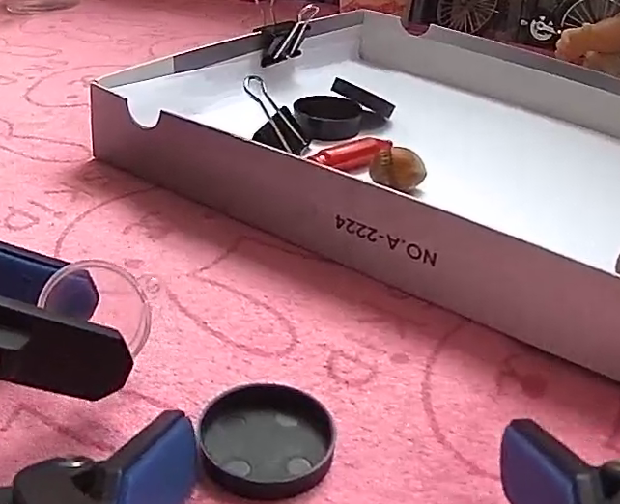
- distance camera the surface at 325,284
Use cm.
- 24.0 centimetres.
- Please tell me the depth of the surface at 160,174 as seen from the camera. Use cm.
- 28.6 centimetres.
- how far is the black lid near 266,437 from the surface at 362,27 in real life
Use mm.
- 346 millimetres.
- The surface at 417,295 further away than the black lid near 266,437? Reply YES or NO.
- YES.
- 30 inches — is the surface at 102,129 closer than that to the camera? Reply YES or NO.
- YES.
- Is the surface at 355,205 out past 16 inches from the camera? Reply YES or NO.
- NO.
